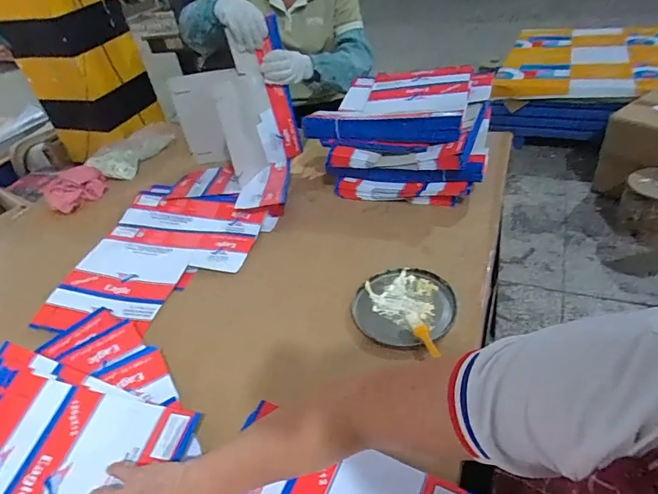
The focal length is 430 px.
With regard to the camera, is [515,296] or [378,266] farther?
[515,296]

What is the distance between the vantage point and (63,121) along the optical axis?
2467 mm

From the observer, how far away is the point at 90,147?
249.7 cm

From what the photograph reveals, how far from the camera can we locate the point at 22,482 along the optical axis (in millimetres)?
534

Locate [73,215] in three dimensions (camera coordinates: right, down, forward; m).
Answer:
(-0.669, -0.082, 1.124)

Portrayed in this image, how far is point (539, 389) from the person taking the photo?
0.250 meters

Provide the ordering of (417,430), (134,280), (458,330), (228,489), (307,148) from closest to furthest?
(417,430)
(228,489)
(458,330)
(134,280)
(307,148)

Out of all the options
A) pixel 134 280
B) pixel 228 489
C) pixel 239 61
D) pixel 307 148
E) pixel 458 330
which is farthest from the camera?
pixel 307 148

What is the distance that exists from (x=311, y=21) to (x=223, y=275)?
0.865 metres

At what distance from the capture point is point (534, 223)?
1947mm

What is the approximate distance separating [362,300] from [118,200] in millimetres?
802

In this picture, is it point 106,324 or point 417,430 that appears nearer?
point 417,430

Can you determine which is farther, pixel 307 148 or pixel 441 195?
pixel 307 148

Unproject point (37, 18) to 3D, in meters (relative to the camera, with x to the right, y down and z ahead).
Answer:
(-1.269, -0.994, 1.866)

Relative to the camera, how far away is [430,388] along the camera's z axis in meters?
0.381

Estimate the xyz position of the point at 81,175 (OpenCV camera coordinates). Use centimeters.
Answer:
(-68.4, -19.7, 118.5)

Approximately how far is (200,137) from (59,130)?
69.56 inches

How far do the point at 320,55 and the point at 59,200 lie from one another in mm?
797

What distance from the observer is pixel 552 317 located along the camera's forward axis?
5.000ft

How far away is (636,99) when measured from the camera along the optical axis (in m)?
1.918

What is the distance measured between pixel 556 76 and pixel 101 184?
2.269 meters

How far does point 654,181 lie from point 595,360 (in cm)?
183.6

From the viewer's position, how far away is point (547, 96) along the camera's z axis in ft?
7.276
